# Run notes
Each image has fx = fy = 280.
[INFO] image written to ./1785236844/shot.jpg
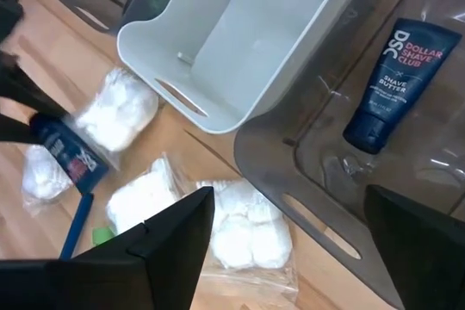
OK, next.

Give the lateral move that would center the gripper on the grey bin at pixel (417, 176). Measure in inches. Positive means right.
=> 3.8
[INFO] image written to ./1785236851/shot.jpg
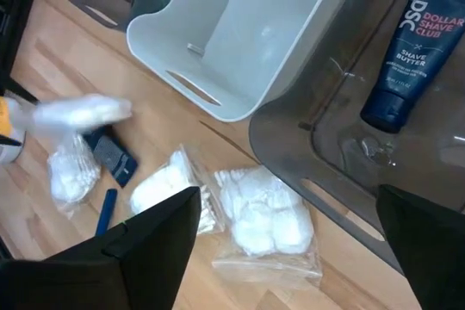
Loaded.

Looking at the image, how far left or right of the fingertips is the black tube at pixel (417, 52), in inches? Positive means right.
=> 3.4
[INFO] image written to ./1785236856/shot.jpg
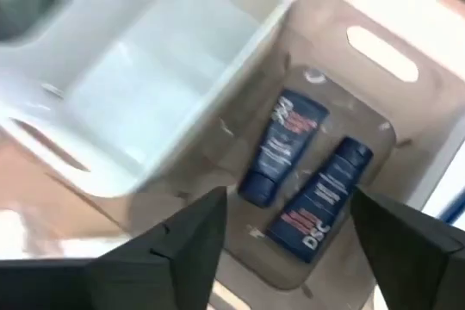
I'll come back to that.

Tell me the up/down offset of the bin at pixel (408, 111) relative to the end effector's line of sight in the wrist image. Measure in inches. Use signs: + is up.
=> 0.3
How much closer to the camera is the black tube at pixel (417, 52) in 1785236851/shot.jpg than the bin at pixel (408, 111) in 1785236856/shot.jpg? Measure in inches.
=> 1.7
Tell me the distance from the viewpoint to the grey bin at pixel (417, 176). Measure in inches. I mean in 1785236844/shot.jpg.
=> 7.9
